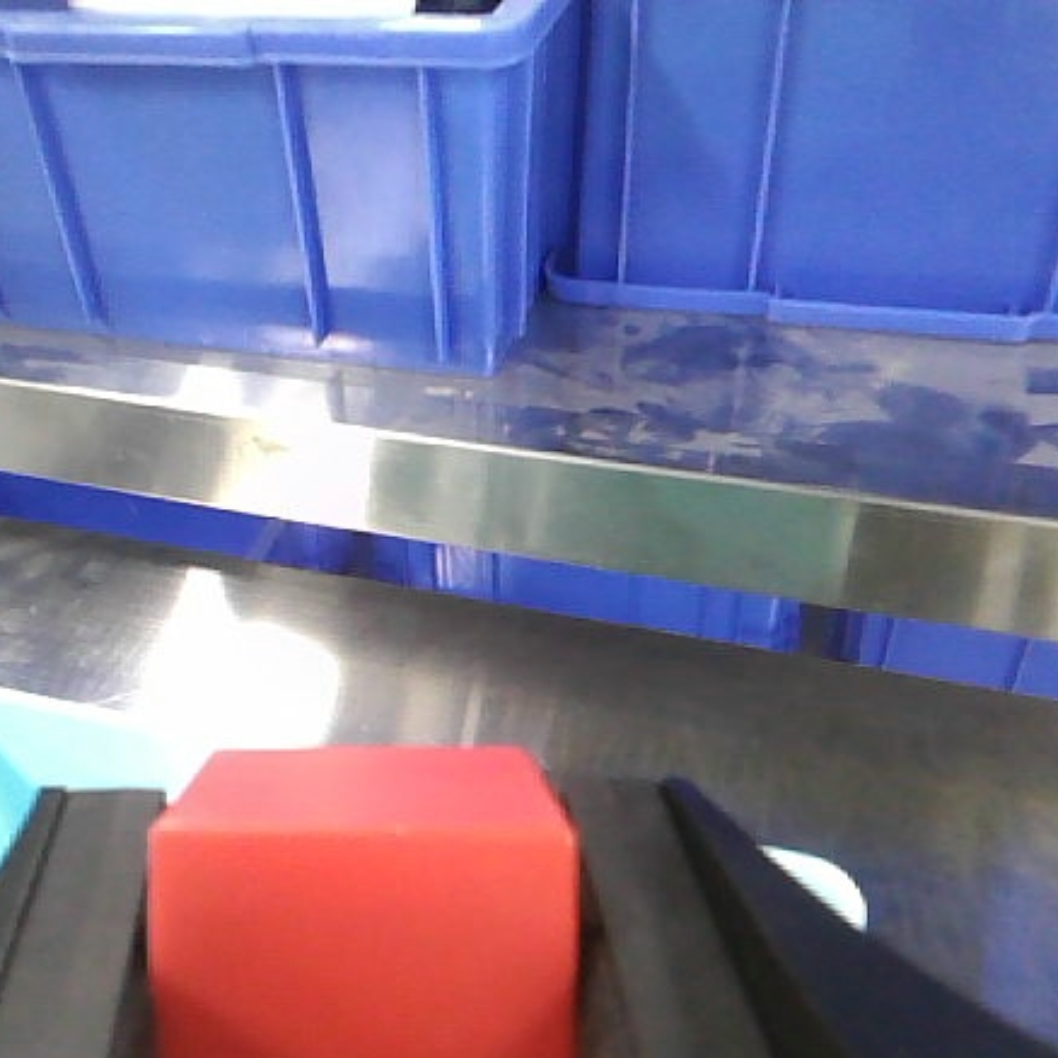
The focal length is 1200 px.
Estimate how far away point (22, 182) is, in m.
0.61
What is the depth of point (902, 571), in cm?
47.4
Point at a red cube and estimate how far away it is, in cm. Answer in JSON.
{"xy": [365, 907], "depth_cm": 9.2}
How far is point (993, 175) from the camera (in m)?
0.54
